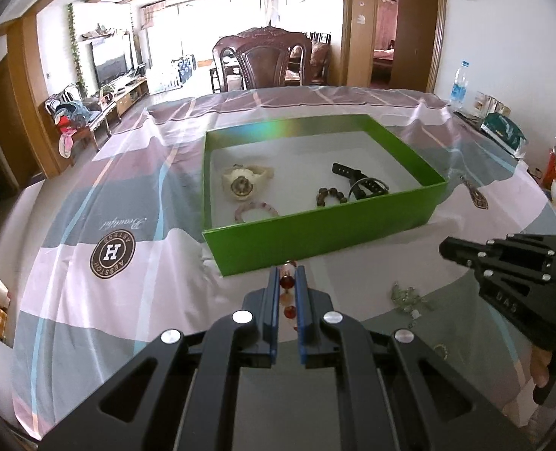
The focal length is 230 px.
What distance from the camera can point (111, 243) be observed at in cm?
27.4

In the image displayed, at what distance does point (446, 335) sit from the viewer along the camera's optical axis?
0.176 m

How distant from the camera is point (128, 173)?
15.31 inches

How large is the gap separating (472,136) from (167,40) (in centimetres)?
598.6

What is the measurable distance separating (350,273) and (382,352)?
0.179 metres

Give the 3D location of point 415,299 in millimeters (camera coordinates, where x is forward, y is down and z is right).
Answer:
(211, 82, 148)

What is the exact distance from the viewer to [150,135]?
482 millimetres

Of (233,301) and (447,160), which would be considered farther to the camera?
(447,160)

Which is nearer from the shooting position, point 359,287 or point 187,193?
point 359,287

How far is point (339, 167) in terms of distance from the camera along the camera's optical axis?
346mm

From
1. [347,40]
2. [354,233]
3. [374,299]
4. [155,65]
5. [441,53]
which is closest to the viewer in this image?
[374,299]

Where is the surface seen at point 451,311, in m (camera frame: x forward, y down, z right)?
(0.192, 0.100, 0.191)

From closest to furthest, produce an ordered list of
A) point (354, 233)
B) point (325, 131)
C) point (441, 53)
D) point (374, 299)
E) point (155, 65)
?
point (374, 299)
point (354, 233)
point (325, 131)
point (441, 53)
point (155, 65)

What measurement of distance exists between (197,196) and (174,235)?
9.5 centimetres

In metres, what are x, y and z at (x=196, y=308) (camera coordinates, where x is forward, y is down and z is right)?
(0.207, 0.082, -0.080)

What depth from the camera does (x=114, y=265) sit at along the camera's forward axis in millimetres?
248

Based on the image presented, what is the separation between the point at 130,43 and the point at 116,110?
7.330 feet

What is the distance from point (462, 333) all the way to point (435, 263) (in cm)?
9.7

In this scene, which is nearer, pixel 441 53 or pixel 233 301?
pixel 233 301

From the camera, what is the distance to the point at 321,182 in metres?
0.339

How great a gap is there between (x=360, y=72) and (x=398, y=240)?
92.44 inches

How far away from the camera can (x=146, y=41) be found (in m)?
3.391

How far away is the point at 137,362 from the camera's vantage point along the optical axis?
0.176 feet
